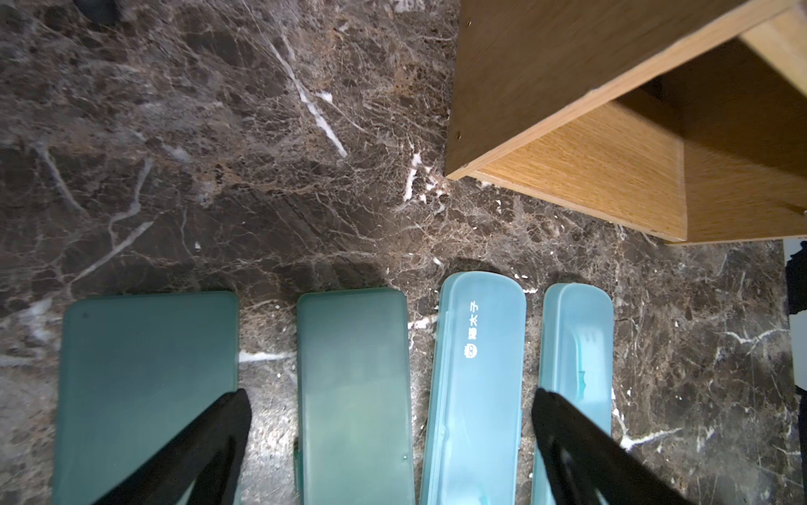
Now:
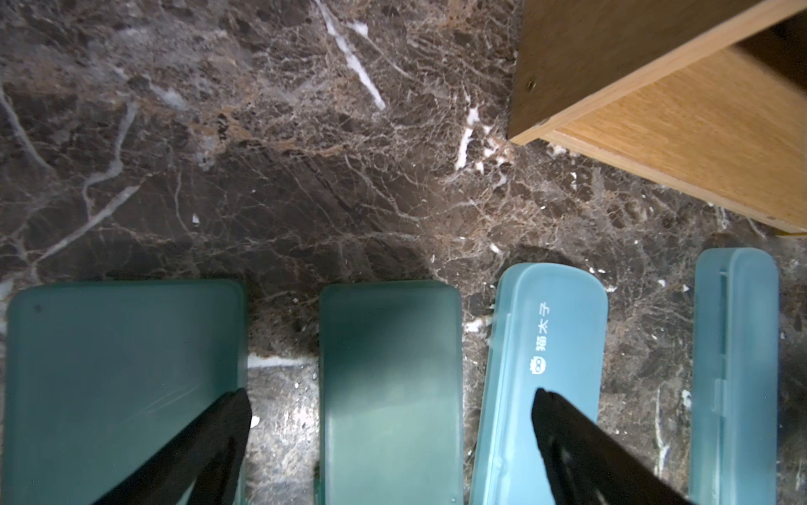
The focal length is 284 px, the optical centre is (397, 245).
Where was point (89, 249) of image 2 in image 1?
[113, 271]
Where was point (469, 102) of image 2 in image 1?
[413, 149]
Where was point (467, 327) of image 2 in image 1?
[416, 324]
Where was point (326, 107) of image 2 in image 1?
[300, 156]
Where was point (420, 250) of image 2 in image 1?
[377, 264]
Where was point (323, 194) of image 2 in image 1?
[299, 223]
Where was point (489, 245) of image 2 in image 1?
[433, 259]
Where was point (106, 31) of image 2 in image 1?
[129, 106]
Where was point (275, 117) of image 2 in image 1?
[260, 165]
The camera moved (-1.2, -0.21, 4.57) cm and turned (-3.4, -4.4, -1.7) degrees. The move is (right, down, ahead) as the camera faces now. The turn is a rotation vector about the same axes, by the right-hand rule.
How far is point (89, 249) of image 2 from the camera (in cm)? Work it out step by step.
Same point in image 1: (113, 271)
Lens distortion: small
Without the rotation = (113, 271) rotated by (3.4, 4.4, 1.7) degrees = (154, 245)
Parallax in x = 154 - 89 = 65 px
Pixels from centre = 154 - 397 = -243 px
Depth = (focal length * move right - pixels from centre * move ahead) / parallax = (284 * (-1.2) - (-243) * 4.57) / 65 = (-340.8 - (-1110.51)) / 65 = 769.71 / 65 = 11.8 cm
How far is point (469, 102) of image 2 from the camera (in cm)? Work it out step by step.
Same point in image 1: (413, 149)
Lens distortion: small, but non-square pixels can throw off triangulation
Depth: about 17.5 cm
